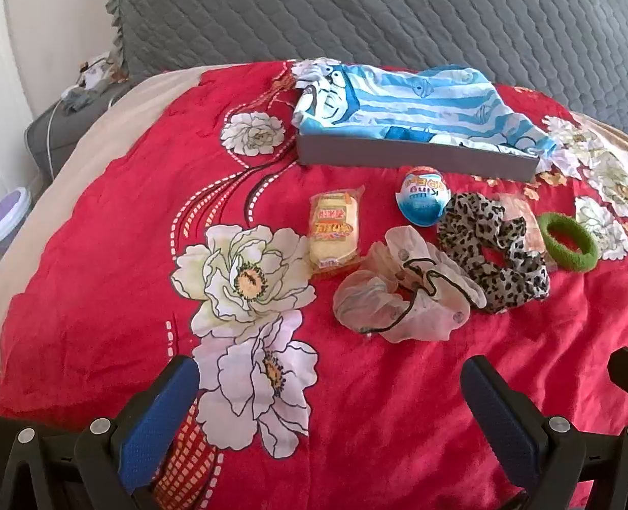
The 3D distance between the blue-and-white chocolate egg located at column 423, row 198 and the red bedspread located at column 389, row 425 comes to 18.9 centimeters.
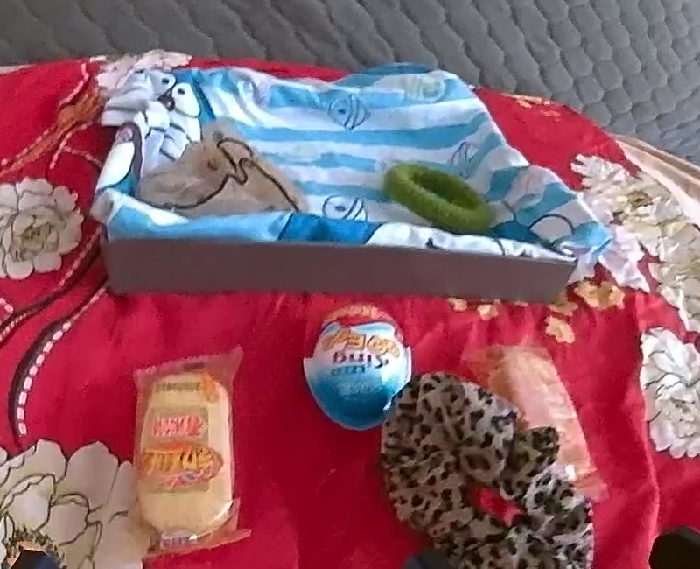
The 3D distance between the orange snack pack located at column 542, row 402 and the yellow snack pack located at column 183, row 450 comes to 17.6 centimeters.
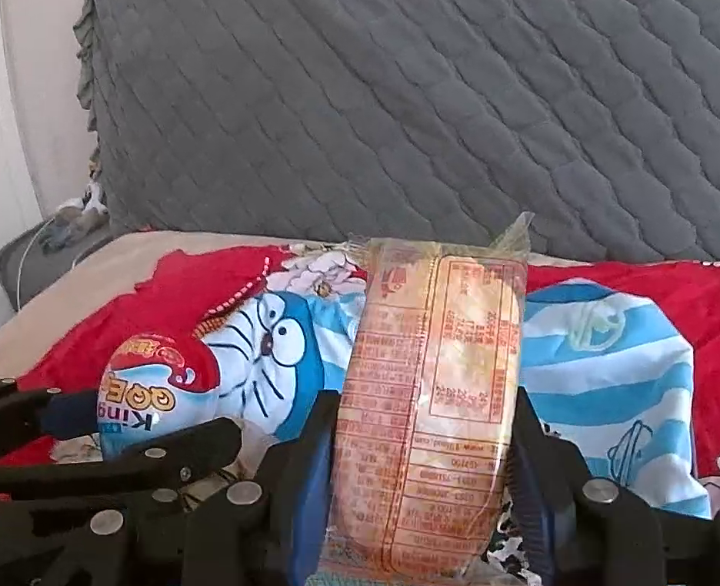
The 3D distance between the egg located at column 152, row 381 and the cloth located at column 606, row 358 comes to 22.7 centimeters.
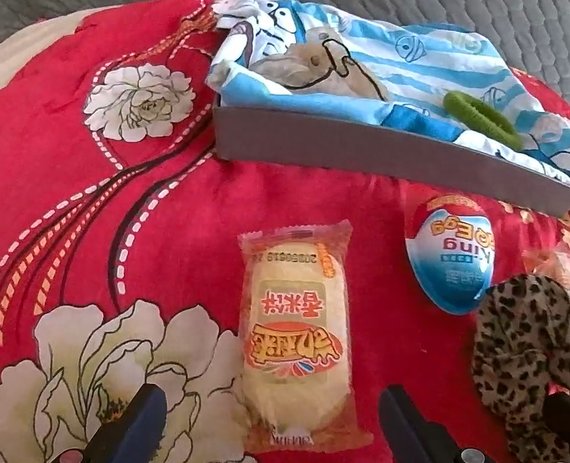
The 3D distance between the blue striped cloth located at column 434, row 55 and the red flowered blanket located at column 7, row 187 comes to 41.1 centimeters.
